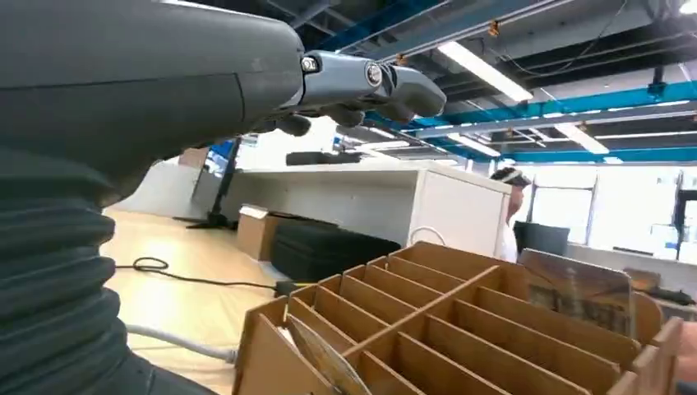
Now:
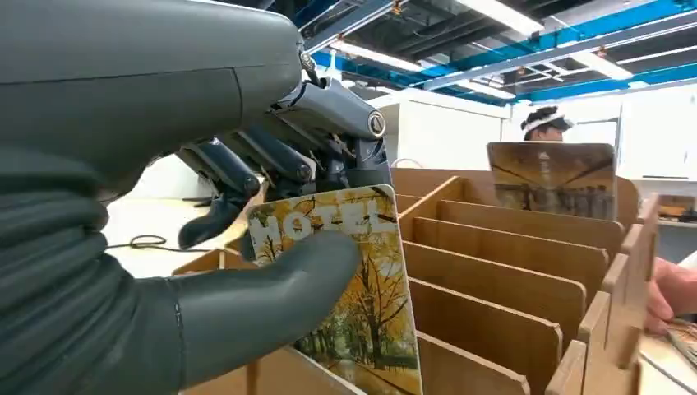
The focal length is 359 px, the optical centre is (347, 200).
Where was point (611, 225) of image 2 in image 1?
[626, 338]
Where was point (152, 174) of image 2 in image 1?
[146, 189]
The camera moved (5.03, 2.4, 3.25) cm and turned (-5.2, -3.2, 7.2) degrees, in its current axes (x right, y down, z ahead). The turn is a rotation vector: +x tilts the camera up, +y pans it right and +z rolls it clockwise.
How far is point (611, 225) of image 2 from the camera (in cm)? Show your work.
Match in image 1: (626, 338)
Lens distortion: small
With the camera's turn undone = (626, 338) rotated by (5.2, 3.2, -7.2) degrees = (665, 270)
Disparity in x = 665 - 611 = 54 px
Pixels from centre = 665 - 347 = 318 px
Depth = (focal length * move right - pixels from centre * move ahead) / disparity = (359 * 5.03 - 318 * 3.25) / 54 = (1805.77 - 1033.5) / 54 = 772.27 / 54 = 14.3 cm
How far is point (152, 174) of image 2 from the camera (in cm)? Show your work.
Match in image 1: (146, 189)
Lens distortion: small
With the camera's turn undone = (146, 189) rotated by (5.2, 3.2, -7.2) degrees = (169, 181)
Disparity in x = 169 - 152 = 17 px
Pixels from centre = 169 - 347 = -178 px
Depth = (focal length * move right - pixels from centre * move ahead) / disparity = (359 * 5.03 - (-178) * 3.25) / 17 = (1805.77 - (-578.5)) / 17 = 2384.27 / 17 = 140.3 cm
